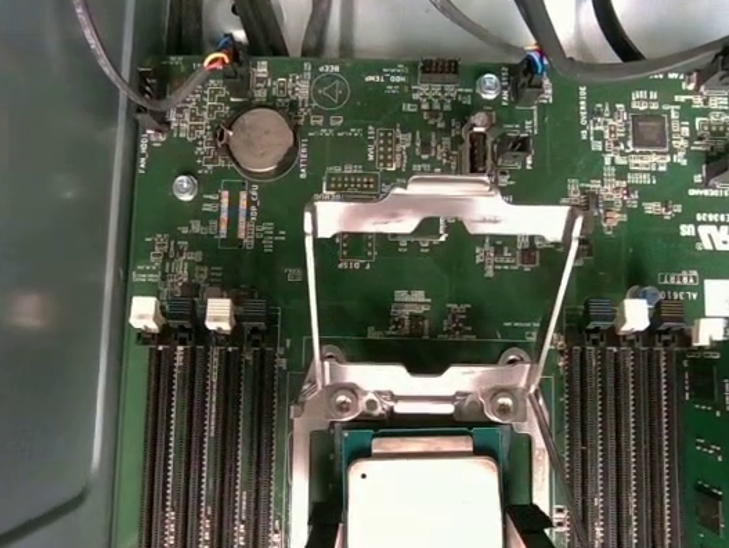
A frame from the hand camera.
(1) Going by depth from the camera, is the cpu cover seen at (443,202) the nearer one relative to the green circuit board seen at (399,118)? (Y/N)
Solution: Y
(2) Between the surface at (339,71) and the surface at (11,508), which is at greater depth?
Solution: The more distant is the surface at (339,71).
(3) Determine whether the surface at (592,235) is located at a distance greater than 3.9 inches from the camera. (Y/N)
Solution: Y
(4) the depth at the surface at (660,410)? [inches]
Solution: It's about 6.2 inches away.
